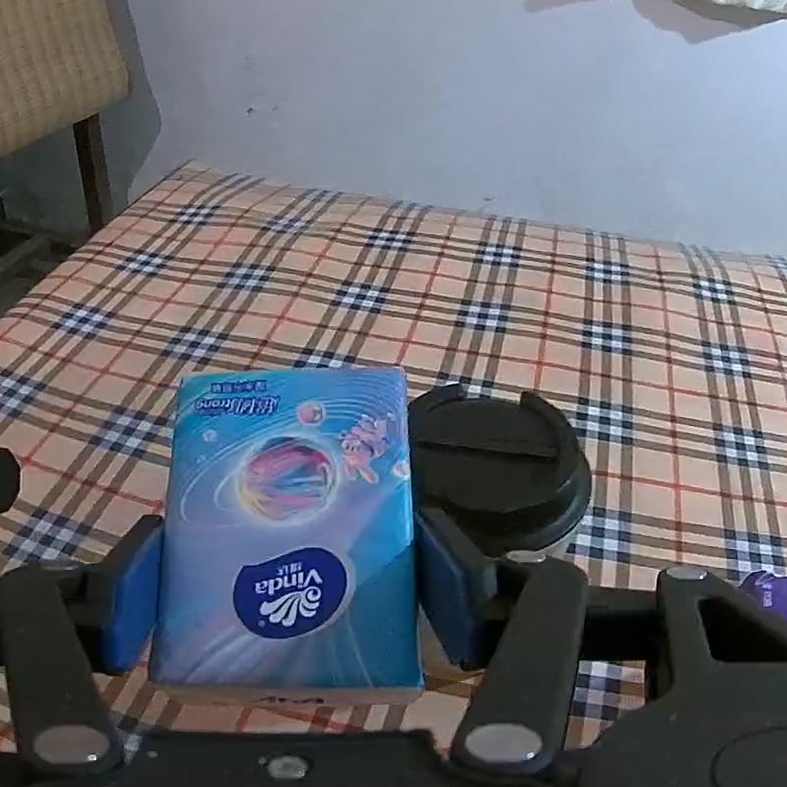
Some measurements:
Operator: What's the minimum gripper opening that fits around the blue Vinda tissue pack in metres? Format: JSON
Robot: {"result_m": 0.045}
Operator: How far is the black lid near (497,462) away from the bed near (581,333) in metres? Format: JSON
Robot: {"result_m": 0.298}
